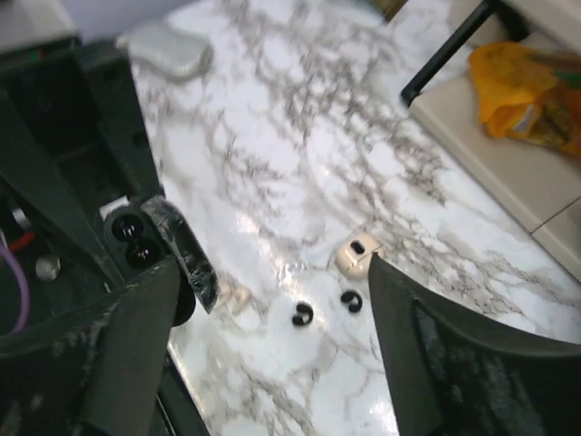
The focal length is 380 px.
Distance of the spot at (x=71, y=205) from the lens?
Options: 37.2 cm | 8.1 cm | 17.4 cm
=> 17.4 cm
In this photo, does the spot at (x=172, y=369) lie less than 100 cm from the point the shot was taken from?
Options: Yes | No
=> Yes
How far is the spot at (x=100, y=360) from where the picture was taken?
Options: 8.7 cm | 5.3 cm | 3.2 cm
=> 8.7 cm
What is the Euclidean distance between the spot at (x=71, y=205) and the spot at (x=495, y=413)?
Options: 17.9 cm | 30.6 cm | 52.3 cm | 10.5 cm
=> 17.9 cm
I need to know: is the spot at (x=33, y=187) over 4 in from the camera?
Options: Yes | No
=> Yes
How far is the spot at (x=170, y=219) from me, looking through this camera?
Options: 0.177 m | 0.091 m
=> 0.177 m
